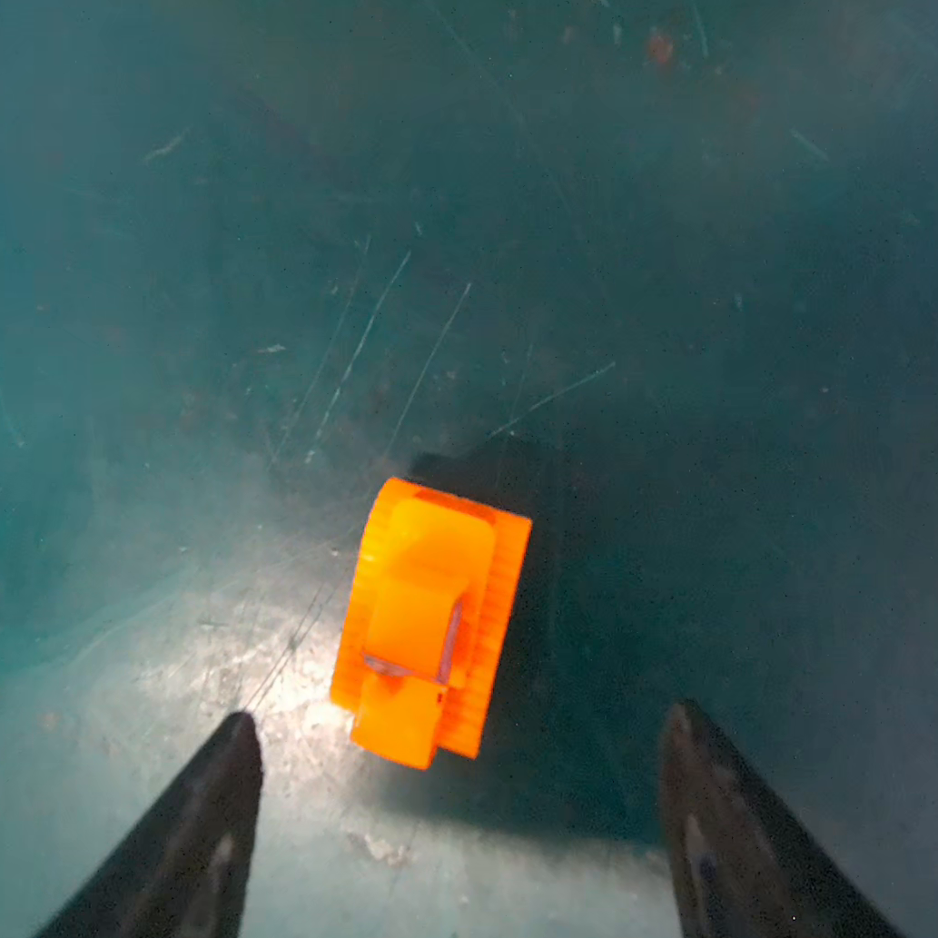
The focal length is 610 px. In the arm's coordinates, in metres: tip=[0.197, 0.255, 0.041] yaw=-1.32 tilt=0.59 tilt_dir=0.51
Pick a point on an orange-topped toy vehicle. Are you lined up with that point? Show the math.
Orange-topped toy vehicle: at (443, 547)
Going straight down, the gripper lands at: (442, 729)
Gap right in the image: about 0.000 m
Gap up in the image: about 0.027 m
Image right, in the arm's axes = (cos(yaw), sin(yaw)) = (cos(-1.32), sin(-1.32)) = (0.248, -0.969)
Image up, in the arm's axes = (-sin(yaw), cos(yaw)) = (0.969, 0.248)
Move = gap right * image right + gap up * image up = 0.000 * (0.248, -0.969) + 0.027 * (0.969, 0.248) = (0.026, 0.007) m
Target = tip + move = (0.197, 0.255) + (0.026, 0.007) = (0.223, 0.262) m
Distance to move = sqrt(0.026^2 + 0.007^2) = 0.027 m
Lined up (within 0.02 m)? 0.027 >= 0.02, so no
